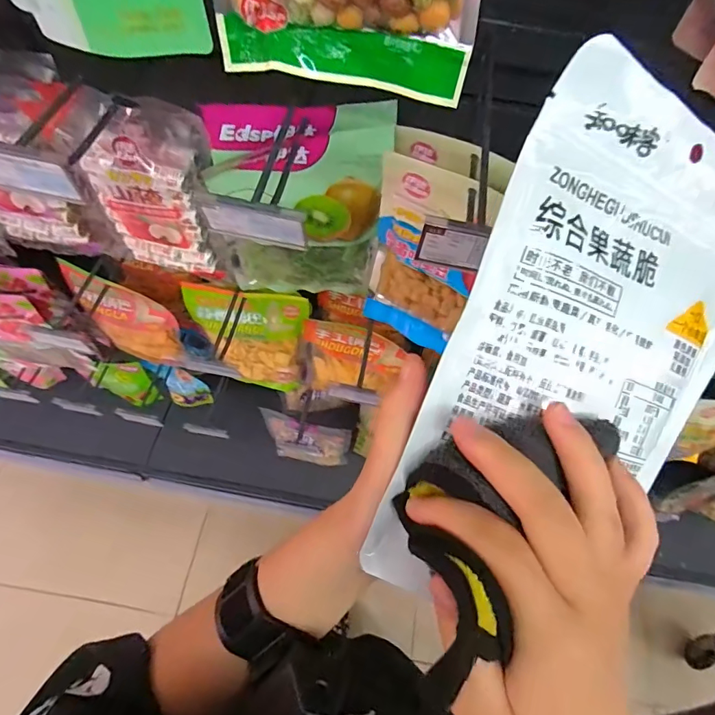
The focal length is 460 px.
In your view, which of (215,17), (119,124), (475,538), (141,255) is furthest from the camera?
(141,255)

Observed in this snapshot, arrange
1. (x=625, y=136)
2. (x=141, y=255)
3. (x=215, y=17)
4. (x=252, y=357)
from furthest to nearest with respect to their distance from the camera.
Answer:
1. (x=252, y=357)
2. (x=141, y=255)
3. (x=215, y=17)
4. (x=625, y=136)

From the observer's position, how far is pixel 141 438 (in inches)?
76.95

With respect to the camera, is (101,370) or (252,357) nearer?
(252,357)

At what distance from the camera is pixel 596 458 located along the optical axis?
0.176 meters

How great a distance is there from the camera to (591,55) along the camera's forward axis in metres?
0.168

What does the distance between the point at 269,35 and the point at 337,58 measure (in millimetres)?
45

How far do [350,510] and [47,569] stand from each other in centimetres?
188.5

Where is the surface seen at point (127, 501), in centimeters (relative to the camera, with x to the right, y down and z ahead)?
(-83.0, 52.0, 167.2)

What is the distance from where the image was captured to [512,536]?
166 millimetres

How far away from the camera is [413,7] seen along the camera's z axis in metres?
0.268

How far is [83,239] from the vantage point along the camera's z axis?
58.8cm

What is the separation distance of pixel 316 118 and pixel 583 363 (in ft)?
1.116

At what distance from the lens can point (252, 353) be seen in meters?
0.785

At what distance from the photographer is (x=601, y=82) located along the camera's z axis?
17.5 centimetres

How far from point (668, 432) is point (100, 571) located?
6.334 ft

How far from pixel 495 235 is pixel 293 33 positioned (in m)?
0.216

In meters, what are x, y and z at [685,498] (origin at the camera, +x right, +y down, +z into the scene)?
(0.705, 0.303, 0.994)

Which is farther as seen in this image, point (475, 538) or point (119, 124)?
point (119, 124)

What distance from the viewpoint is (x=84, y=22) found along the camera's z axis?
0.288 metres

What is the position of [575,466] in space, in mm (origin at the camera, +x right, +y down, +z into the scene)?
(84, 42, 177)

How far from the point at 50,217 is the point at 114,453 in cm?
160.8
